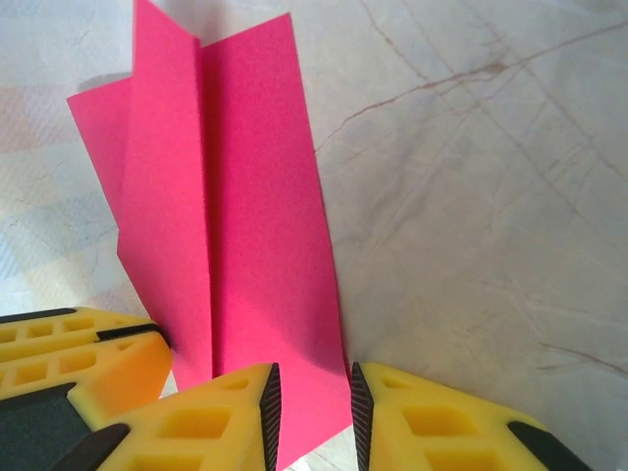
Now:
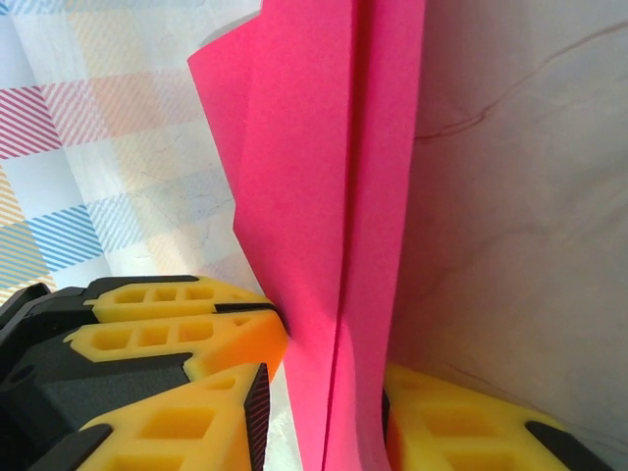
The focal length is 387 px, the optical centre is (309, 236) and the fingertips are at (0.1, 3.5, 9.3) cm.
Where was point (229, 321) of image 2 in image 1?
[112, 347]
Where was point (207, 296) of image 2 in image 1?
[87, 326]
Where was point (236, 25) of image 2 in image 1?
[113, 79]
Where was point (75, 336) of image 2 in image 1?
out of view
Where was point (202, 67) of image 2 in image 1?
[82, 109]
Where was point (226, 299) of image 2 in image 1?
[108, 326]
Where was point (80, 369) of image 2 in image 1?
out of view
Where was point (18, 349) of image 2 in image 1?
out of view
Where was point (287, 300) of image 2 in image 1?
[171, 320]
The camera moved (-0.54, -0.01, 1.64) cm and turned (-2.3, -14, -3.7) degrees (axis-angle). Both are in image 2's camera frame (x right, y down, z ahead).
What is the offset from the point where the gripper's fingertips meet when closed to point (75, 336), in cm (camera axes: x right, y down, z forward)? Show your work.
Same point in image 1: out of view, so can't triangulate
Estimated depth ≈ 11.2 cm
Right of the camera = (x - centre x) × depth / focal length = (75 - 309) × 11.2 / 387 = -6.8 cm
Down from the camera = (y - centre y) × depth / focal length = (336 - 236) × 11.2 / 387 = 2.9 cm
Offset = (right, down, depth) - fingertips = (-6.8, 2.9, 11.2) - (0.1, 3.5, 9.3) = (-6.9, -0.6, 1.9) cm
Between the fingers? no
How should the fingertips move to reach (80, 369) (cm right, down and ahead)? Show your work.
Same point in image 1: out of view, so can't triangulate
Estimated depth ≈ 9.9 cm
Right of the camera = (x - centre x) × depth / focal length = (80 - 309) × 9.9 / 387 = -5.9 cm
Down from the camera = (y - centre y) × depth / focal length = (369 - 236) × 9.9 / 387 = 3.4 cm
Offset = (right, down, depth) - fingertips = (-5.9, 3.4, 9.9) - (0.1, 3.5, 9.3) = (-6.0, -0.1, 0.6) cm
Between the fingers? no
